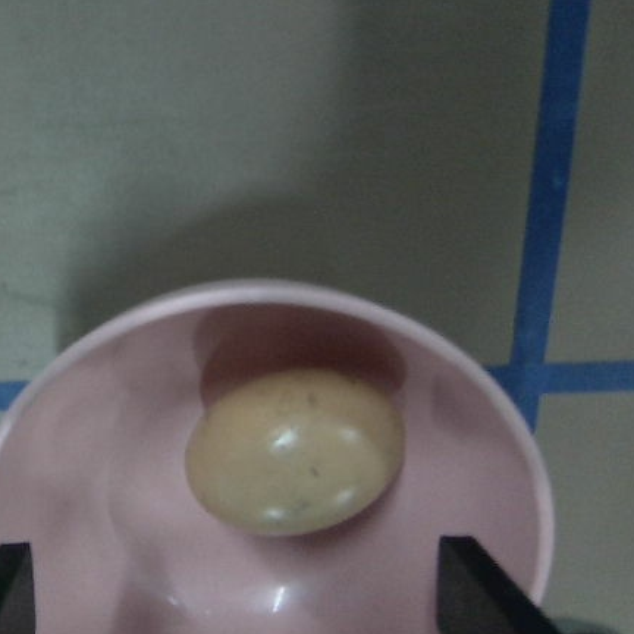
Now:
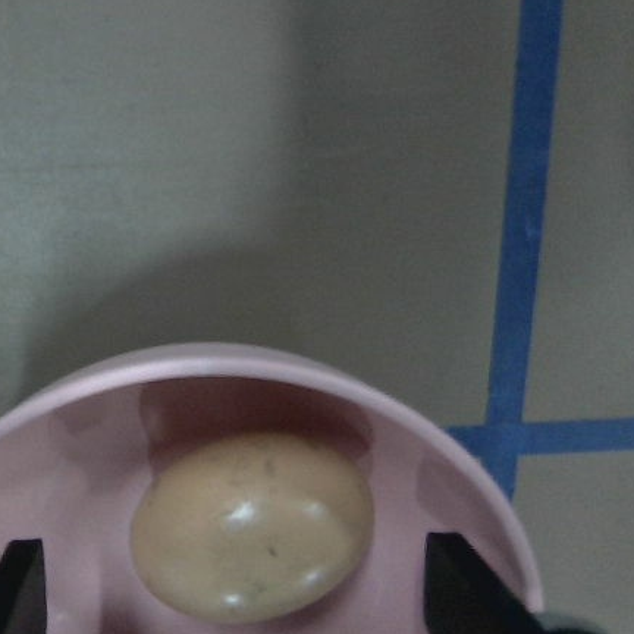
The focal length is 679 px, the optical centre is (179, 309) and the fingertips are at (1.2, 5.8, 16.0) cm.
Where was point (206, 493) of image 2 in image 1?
[254, 421]
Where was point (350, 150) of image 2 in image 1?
[388, 104]
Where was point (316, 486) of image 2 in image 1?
[354, 417]
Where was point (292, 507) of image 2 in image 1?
[332, 434]
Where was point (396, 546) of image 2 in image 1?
[425, 473]
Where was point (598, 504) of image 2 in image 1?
[615, 441]
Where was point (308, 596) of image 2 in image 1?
[345, 512]
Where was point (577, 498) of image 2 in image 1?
[596, 435]
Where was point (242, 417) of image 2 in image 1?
[288, 353]
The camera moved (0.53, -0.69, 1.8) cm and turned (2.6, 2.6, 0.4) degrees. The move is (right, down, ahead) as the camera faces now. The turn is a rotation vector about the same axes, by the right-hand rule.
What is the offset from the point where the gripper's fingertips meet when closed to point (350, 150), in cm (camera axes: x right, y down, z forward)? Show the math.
Match in image 1: (388, 104)
Lens distortion: small, but the parallax is too slight for a reliable depth
Depth ≈ 16.3 cm
Right of the camera = (x − centre x) × depth / focal length = (350 − 179) × 16.3 / 679 = 4.1 cm
Down from the camera = (y − centre y) × depth / focal length = (150 − 309) × 16.3 / 679 = -3.8 cm
Offset = (right, down, depth) − fingertips = (4.1, -3.8, 16.3) − (1.2, 5.8, 16.0) = (2.9, -9.6, 0.3) cm
Between the fingers? no
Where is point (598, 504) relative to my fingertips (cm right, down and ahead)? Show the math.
Match in image 1: (615, 441)
Lens distortion: small
Corrected for the turn = (615, 441) rotated by (-2.6, -2.6, -0.4) degrees = (578, 466)
Parallax in y = 466 − 504 = -38 px
Pixels from centre = 466 − 309 = 157 px
Depth = (focal length × move down − pixels from centre × move ahead) / parallax = (679 × (-0.69) − 157 × 1.8) / (-38) = (-468.51 − 282.6) / (-38) = -751.11 / (-38) = 19.8 cm
Right of the camera = (x − centre x) × depth / focal length = (598 − 179) × 19.8 / 679 = 12.2 cm
Down from the camera = (y − centre y) × depth / focal length = (504 − 309) × 19.8 / 679 = 5.7 cm
Offset = (right, down, depth) − fingertips = (12.2, 5.7, 19.8) − (1.2, 5.8, 16.0) = (11.0, -0.1, 3.8) cm
Between the fingers? no
